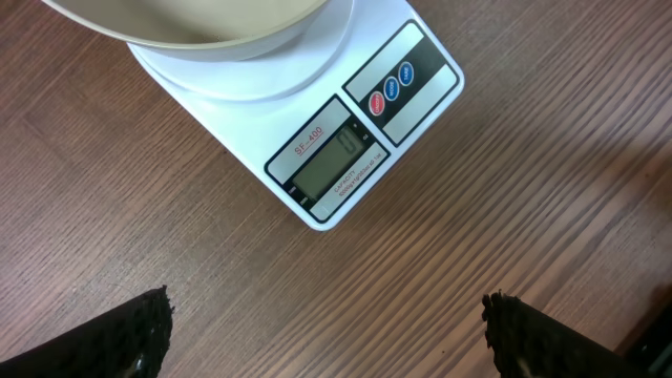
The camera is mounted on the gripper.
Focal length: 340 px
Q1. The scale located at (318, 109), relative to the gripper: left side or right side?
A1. Left, that's it.

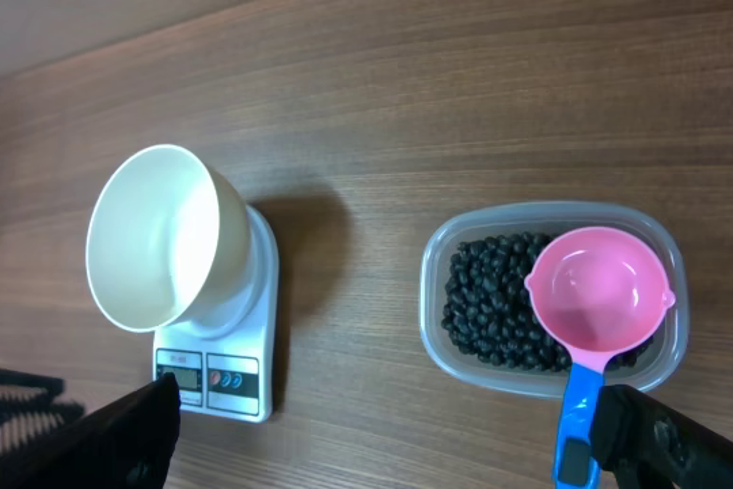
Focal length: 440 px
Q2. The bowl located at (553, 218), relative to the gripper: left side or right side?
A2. Right, that's it.

